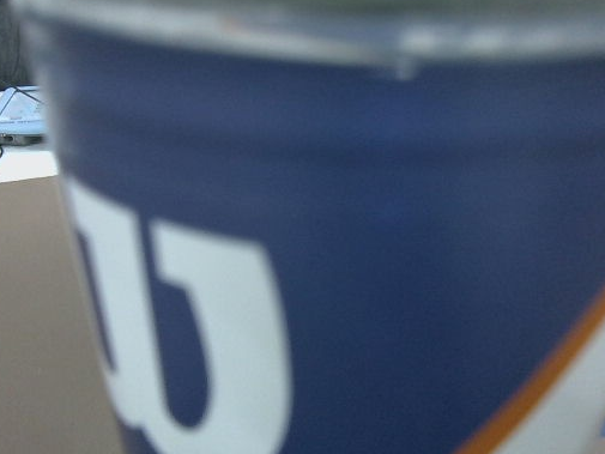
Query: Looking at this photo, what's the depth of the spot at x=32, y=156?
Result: 0.817 metres
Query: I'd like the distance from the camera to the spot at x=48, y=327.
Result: 0.340 metres
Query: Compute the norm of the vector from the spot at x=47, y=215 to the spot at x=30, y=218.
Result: 0.013 metres
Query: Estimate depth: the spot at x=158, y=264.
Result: 0.184 metres
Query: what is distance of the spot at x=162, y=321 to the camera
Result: 0.180 metres
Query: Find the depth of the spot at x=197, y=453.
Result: 0.171 metres
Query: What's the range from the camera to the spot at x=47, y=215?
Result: 0.460 metres
